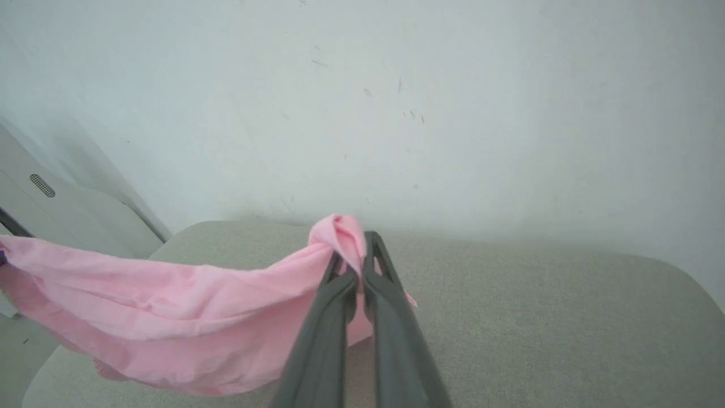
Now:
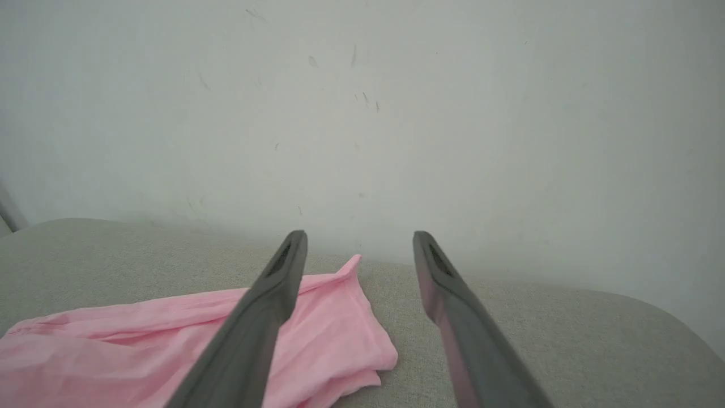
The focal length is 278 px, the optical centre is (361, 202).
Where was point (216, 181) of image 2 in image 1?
[302, 182]
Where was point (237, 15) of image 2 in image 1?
[307, 64]
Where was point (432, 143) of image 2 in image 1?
[470, 144]
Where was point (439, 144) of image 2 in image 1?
[476, 144]
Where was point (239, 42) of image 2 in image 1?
[311, 84]
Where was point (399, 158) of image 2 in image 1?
[443, 158]
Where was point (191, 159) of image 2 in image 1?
[282, 168]
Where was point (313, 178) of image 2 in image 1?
[376, 176]
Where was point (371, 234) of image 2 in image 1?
[426, 214]
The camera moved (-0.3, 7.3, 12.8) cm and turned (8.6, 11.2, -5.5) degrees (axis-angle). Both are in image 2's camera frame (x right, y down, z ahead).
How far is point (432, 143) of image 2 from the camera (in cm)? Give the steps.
In image 1: (470, 144)
Lens distortion: small
With the camera's turn undone = (470, 144) rotated by (-8.6, -11.2, 5.5) degrees = (412, 196)
Parallax in y = 196 - 143 = 53 px
Pixels from centre = 196 - 202 = -6 px
Depth = (focal length * move down - pixels from centre * move ahead) / parallax = (278 * 7.3 - (-6) * 12.8) / 53 = (2029.4 - (-76.8)) / 53 = 2106.2 / 53 = 39.7 cm
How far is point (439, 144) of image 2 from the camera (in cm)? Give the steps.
In image 1: (476, 144)
Lens distortion: small
With the camera's turn undone = (476, 144) rotated by (-8.6, -11.2, 5.5) degrees = (418, 197)
Parallax in y = 197 - 144 = 53 px
Pixels from centre = 197 - 202 = -5 px
Depth = (focal length * move down - pixels from centre * move ahead) / parallax = (278 * 7.3 - (-5) * 12.8) / 53 = (2029.4 - (-64)) / 53 = 2093.4 / 53 = 39.5 cm
